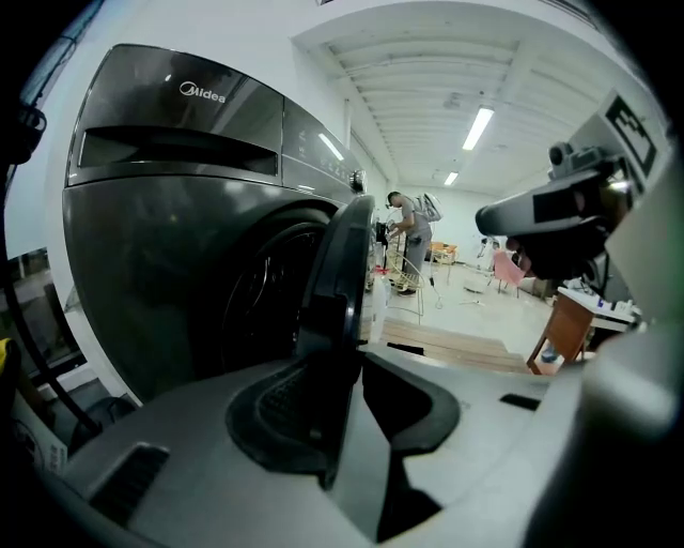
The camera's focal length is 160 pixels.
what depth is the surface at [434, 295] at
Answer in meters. about 2.406 m
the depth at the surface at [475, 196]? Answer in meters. about 4.367 m
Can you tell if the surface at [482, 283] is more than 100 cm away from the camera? yes
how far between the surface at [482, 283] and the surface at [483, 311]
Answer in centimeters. about 110.7 cm
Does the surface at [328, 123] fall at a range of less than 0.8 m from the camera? no
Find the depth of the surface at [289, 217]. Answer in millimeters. about 199 mm
